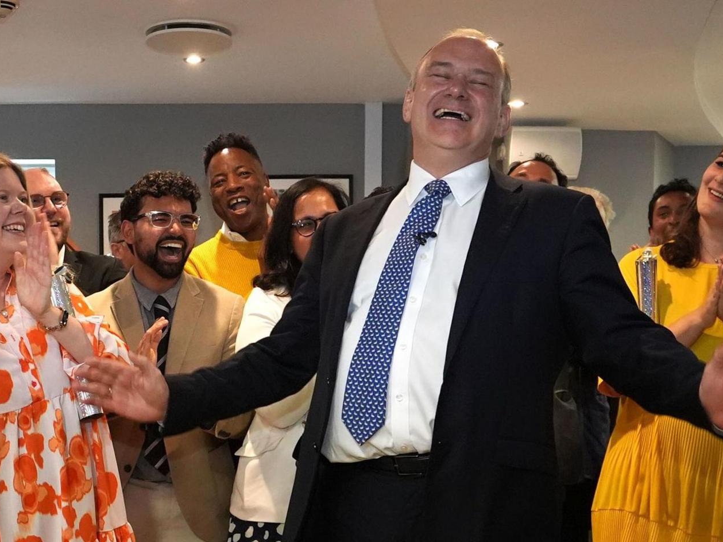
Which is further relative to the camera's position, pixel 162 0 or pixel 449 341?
pixel 162 0

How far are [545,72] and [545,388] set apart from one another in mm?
5072

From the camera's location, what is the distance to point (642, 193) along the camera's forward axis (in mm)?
8570

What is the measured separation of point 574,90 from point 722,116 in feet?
4.85

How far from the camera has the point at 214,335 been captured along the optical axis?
2779 millimetres

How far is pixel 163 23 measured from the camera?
5840 mm

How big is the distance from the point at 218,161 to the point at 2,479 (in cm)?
185

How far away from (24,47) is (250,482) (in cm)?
494

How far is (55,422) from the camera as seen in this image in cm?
230

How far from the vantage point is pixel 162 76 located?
7.36 m

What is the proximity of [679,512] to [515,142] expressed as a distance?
604 centimetres

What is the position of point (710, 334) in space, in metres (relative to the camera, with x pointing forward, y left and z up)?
(2.49, -0.99, -0.18)

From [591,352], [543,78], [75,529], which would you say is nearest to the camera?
[591,352]

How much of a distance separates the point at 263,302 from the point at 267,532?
685 millimetres

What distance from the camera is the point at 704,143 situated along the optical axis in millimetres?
8903

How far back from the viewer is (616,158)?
8.53 meters

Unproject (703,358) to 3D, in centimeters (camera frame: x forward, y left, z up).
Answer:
(247, -96, -25)

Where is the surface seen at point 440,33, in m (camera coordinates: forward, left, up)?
(5.39, -0.48, 1.46)

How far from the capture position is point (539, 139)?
26.6 ft

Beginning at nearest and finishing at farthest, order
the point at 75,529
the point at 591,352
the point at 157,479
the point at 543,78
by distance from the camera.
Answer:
the point at 591,352 < the point at 75,529 < the point at 157,479 < the point at 543,78

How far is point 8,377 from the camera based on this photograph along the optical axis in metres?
2.27

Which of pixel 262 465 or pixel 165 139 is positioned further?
pixel 165 139
